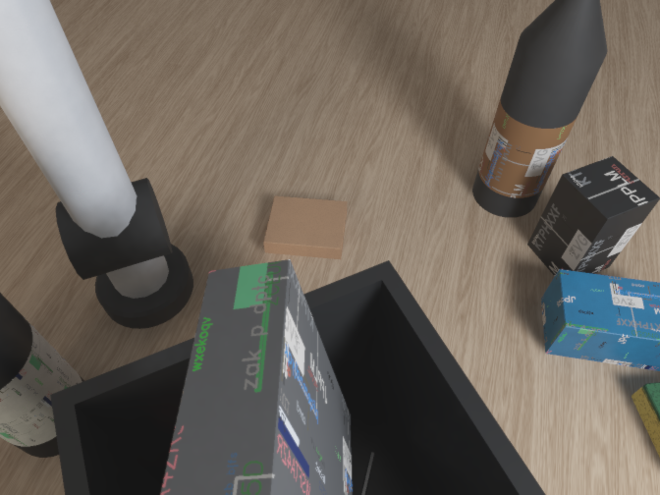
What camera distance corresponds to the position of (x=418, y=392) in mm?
414

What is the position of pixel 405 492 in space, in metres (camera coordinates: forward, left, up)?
(0.512, -0.073, -0.238)

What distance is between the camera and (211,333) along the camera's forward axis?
0.966ft

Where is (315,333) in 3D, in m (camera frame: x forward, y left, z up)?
(0.369, 0.010, -0.061)

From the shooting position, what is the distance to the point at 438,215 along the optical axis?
0.726 m

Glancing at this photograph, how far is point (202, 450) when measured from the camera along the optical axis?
24.5cm

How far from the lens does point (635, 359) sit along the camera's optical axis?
22.83 inches

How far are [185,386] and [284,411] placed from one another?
5.5 cm

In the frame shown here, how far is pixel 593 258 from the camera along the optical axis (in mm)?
625

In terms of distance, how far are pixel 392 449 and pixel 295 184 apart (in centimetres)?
39.2

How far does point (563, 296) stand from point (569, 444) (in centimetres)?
15.1

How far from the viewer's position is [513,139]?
627mm

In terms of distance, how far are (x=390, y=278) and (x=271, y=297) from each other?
126mm

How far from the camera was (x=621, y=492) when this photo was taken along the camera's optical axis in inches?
20.34

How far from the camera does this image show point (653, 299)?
57.2 centimetres

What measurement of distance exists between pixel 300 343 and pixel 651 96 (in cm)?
83.5

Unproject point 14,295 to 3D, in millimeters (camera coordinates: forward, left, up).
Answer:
(649, 403, -61)

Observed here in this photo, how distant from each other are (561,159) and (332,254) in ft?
1.260
